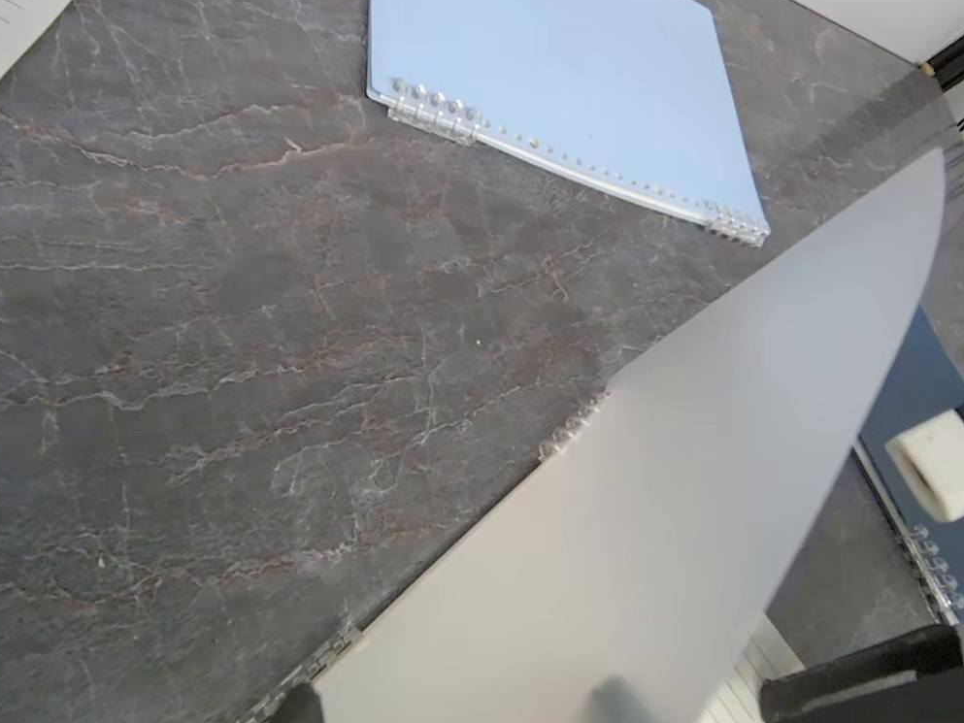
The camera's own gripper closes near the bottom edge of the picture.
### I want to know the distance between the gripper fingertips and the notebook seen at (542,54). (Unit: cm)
It's 33.3 centimeters.

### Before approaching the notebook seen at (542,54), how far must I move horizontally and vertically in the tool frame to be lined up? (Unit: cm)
Go 4.4 centimeters right and 5.4 centimeters up.

